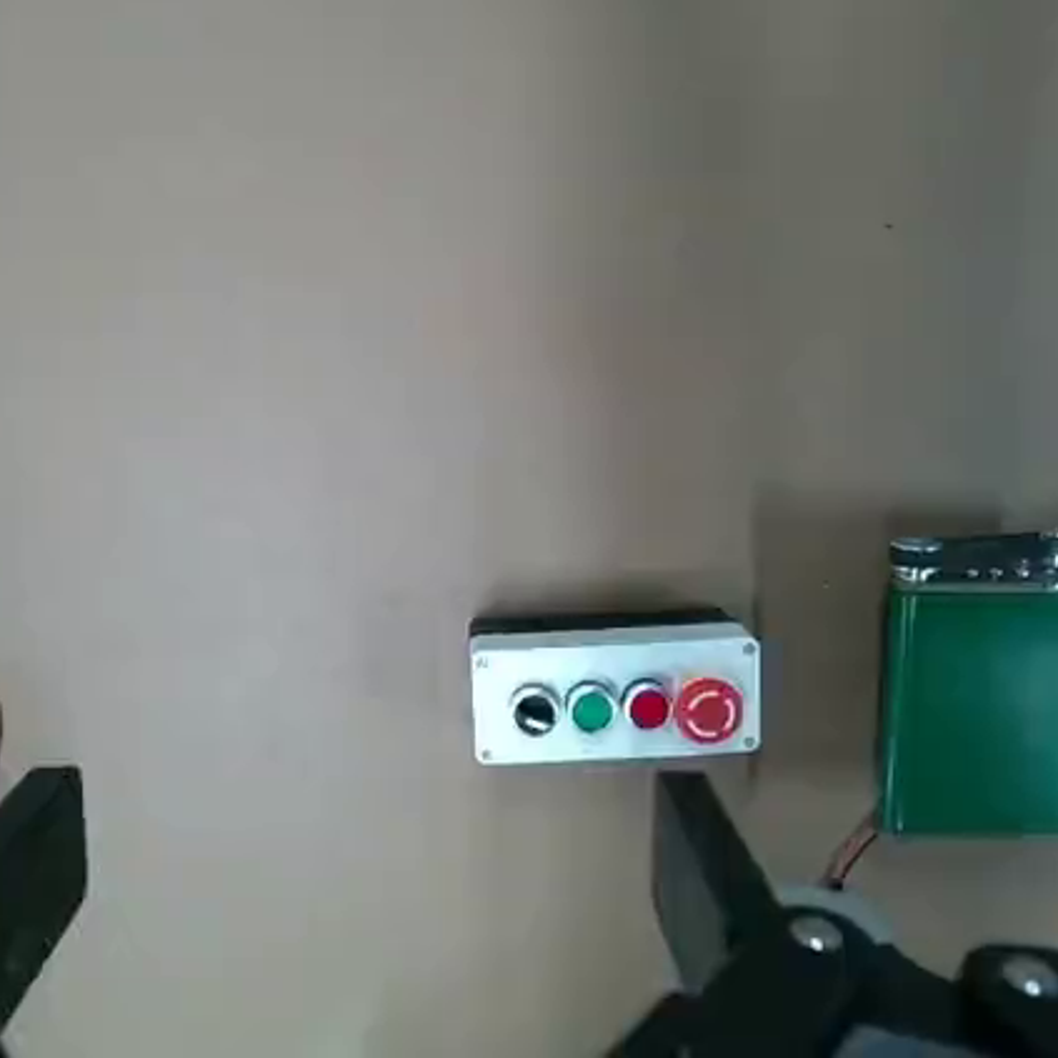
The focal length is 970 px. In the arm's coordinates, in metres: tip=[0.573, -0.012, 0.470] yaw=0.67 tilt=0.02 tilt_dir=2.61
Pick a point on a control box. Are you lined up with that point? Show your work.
Control box: pixel (664, 684)
Going straight down, the gripper lands at: (431, 470)
Gap right in the image: about 0.138 m
Gap up in the image: about -0.118 m
Image right, in the arm's axes = (cos(yaw), sin(yaw)) = (cos(0.67), sin(0.67)) = (0.784, 0.621)
Image up, in the arm's axes = (-sin(yaw), cos(yaw)) = (-0.621, 0.784)
Move = gap right * image right + gap up * image up = 0.138 * (0.784, 0.621) + (-0.118) * (-0.621, 0.784) = (0.181, -0.007) m
Target = tip + move = (0.573, -0.012) + (0.181, -0.007) = (0.754, -0.019) m
Distance to move = sqrt(0.181^2 + (-0.007)^2) = 0.181 m
Lined up (within 0.02 m)? 0.181 >= 0.02, so no
